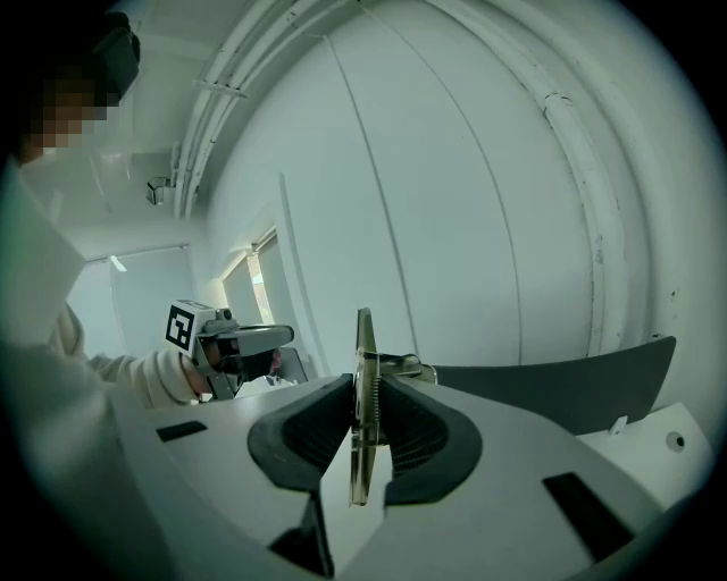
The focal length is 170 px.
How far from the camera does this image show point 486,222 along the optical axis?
0.36 metres

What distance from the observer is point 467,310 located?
436 millimetres

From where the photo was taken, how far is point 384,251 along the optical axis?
53.3cm

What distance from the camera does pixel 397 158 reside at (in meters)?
0.43

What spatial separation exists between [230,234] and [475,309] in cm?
181.4

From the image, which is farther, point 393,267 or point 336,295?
point 336,295

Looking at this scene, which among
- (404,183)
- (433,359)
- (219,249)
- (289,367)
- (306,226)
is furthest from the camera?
(219,249)

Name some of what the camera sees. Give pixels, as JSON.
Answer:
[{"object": "thin metal plate", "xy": [361, 339]}]

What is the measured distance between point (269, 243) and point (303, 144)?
804 millimetres

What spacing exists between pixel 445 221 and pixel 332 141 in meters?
0.53

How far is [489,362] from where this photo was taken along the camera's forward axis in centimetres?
42.3

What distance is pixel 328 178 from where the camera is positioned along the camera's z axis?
57.7 cm

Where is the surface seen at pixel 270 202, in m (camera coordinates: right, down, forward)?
(-0.493, -0.447, 0.760)

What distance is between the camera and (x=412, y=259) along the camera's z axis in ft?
1.60

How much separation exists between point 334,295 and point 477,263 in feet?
1.72

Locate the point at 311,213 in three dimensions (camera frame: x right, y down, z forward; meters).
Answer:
(-0.229, -0.314, 0.662)

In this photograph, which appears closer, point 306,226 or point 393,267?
point 393,267

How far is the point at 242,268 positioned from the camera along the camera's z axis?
1587mm
